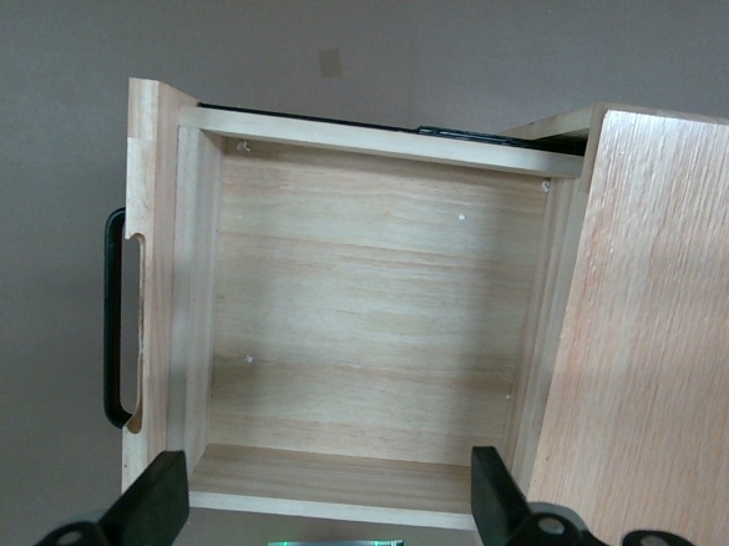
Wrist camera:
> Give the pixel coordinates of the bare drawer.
(x=359, y=334)
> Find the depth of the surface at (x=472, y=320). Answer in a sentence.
I'd say 16.0 inches.
